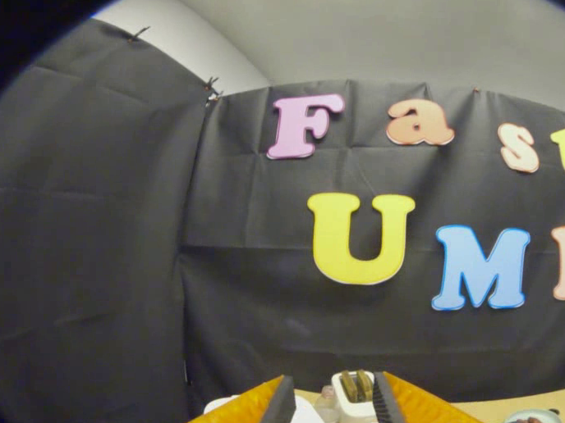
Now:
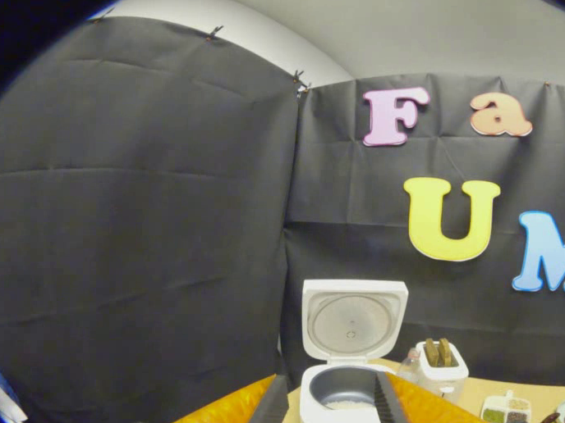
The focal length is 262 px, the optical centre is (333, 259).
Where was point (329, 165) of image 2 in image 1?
[228, 180]
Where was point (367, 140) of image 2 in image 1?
[271, 153]
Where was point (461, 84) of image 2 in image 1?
[382, 90]
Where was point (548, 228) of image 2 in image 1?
[468, 242]
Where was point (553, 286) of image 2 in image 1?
[476, 302]
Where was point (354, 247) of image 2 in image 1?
[253, 272]
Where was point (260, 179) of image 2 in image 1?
[154, 198]
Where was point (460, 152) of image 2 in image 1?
[372, 164]
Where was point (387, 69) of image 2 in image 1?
[306, 75]
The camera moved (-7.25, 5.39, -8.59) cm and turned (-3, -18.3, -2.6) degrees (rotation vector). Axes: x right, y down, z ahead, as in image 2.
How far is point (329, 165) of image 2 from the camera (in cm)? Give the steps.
Same point in image 1: (228, 180)
Lens distortion: too large to triangulate
Depth ≈ 113.3 cm
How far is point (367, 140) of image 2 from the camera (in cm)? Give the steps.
Same point in image 1: (271, 153)
Lens distortion: too large to triangulate
Depth ≈ 106.2 cm
